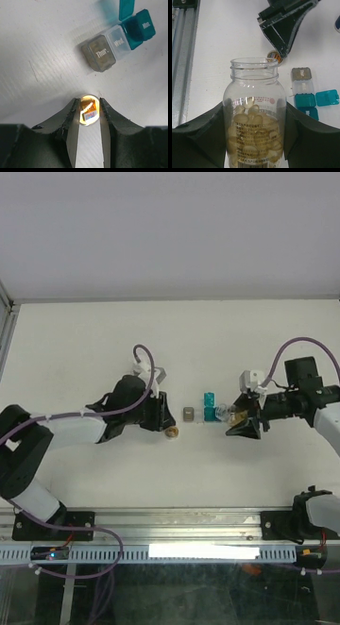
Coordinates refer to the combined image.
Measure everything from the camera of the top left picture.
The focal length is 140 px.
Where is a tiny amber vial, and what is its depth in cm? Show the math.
Position in the image: (89, 114)
Opposite edges: (89, 95), (89, 124)
Size in pixels = 124 - 95 = 29 px
True size ≈ 3.6 cm
Distance from the camera = focal length · true size / size in pixels = 140 · 3.6 / 29 = 17.4 cm
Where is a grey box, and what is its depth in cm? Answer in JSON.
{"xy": [100, 55], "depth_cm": 16.3}
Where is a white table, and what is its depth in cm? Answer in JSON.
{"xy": [17, 39], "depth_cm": 14.3}
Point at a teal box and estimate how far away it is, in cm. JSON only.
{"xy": [132, 32], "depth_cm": 20.0}
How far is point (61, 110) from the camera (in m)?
0.104
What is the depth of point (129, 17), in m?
0.182
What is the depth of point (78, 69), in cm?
17.6
